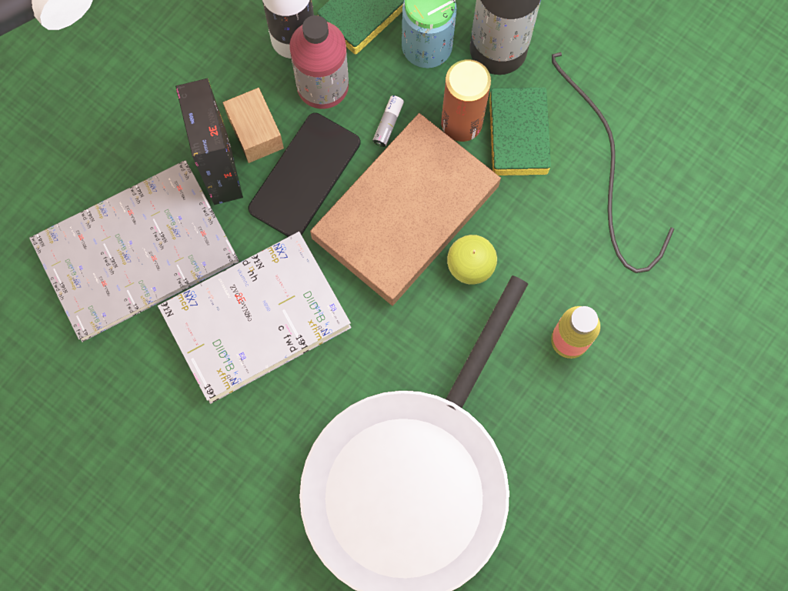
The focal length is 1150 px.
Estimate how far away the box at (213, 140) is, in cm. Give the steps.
Real size ≈ 4.3 cm
Endpoints: (190, 146), (227, 137)
Size in pixels = √((227 - 190)² + (146 - 137)²) = 38 px
Distance = focal length × real size / size in pixels = 1150 × 4.3 / 38 = 130.1 cm
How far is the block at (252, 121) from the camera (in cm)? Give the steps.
Real size ≈ 8.1 cm
Endpoints: (240, 95), (267, 155)
Size in pixels = √((267 - 240)² + (155 - 95)²) = 66 px
Distance = focal length × real size / size in pixels = 1150 × 8.1 / 66 = 141.1 cm
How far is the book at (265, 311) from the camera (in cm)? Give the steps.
Real size ≈ 19.3 cm
Endpoints: (183, 355), (325, 280)
Size in pixels = √((325 - 183)² + (355 - 280)²) = 161 px
Distance = focal length × real size / size in pixels = 1150 × 19.3 / 161 = 137.9 cm
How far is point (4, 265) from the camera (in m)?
1.435
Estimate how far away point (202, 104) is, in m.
1.308
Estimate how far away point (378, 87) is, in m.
1.497
